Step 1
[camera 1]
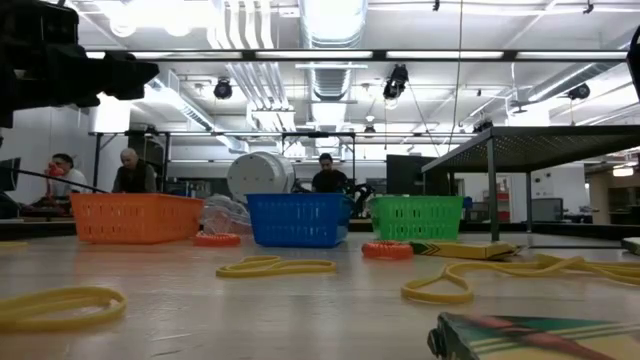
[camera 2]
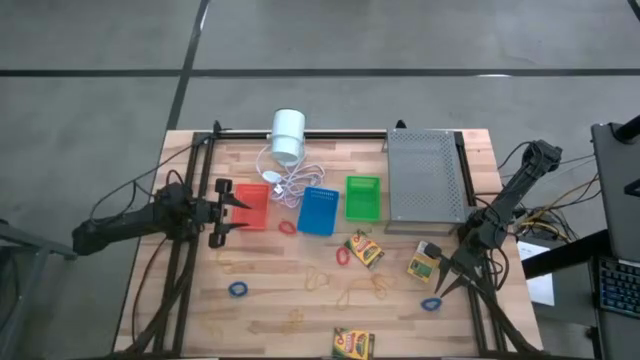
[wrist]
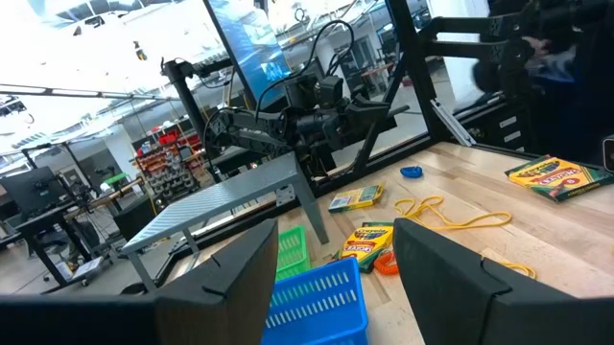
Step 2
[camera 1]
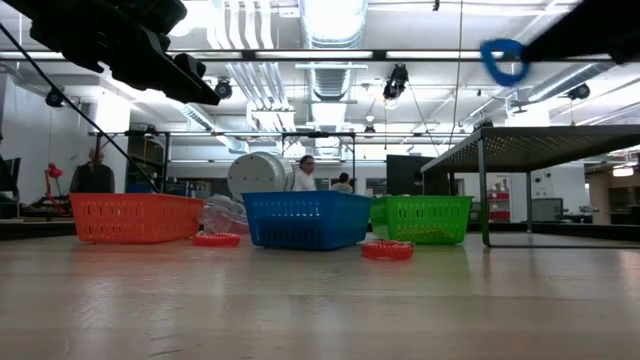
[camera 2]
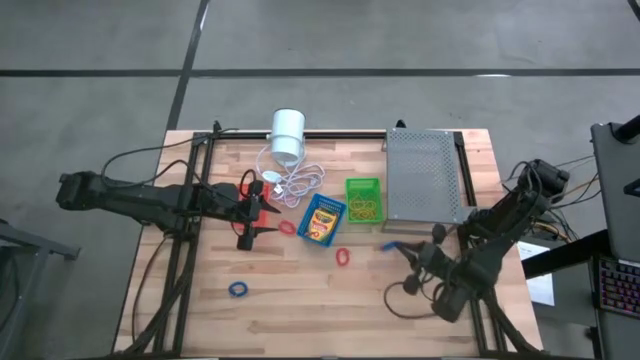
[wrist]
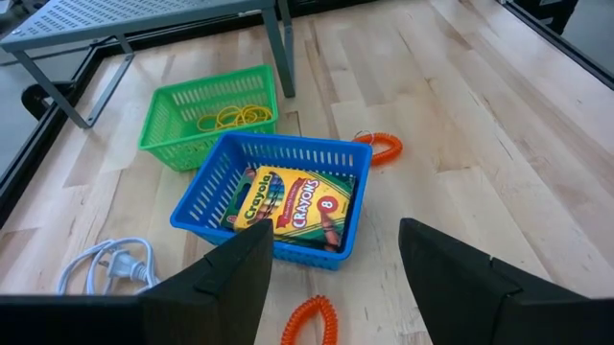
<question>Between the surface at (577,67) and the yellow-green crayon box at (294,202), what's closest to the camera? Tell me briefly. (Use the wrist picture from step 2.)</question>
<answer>The yellow-green crayon box at (294,202) is closer.</answer>
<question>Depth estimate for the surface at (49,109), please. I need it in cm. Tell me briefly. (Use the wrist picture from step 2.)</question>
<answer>I'd say 46.7 centimetres.</answer>
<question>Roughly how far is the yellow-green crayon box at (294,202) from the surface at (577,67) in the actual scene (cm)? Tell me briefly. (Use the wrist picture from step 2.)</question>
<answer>My estimate is 40.6 centimetres.</answer>
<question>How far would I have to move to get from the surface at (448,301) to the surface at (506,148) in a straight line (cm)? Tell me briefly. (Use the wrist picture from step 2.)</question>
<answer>About 30.9 centimetres, straight-line.</answer>
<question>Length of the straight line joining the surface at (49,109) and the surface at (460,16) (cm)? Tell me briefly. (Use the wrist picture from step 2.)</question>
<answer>Just about 66.6 centimetres.</answer>
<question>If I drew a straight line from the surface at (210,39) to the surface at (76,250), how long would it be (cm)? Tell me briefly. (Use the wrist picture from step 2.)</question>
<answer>Best guess: 43.2 centimetres.</answer>
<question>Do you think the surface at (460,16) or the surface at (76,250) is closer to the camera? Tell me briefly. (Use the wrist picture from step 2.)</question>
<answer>The surface at (76,250) is closer to the camera.</answer>
